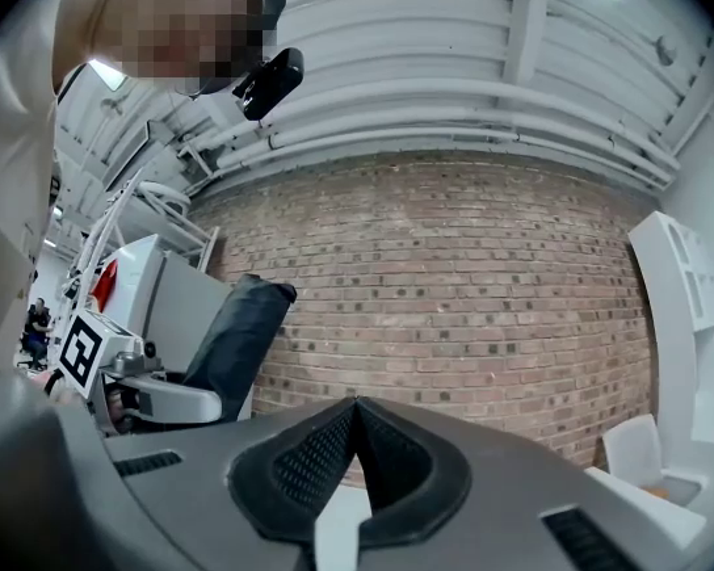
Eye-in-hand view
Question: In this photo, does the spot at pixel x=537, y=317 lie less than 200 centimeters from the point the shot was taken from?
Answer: yes

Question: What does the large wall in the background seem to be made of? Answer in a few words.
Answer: Reddish-brown bricks

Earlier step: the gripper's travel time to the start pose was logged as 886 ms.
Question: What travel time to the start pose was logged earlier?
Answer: The logged travel time was 886 ms.

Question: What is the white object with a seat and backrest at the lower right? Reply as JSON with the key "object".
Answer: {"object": "chair"}

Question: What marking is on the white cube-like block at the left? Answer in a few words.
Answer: A black-and-white square fiducial marker

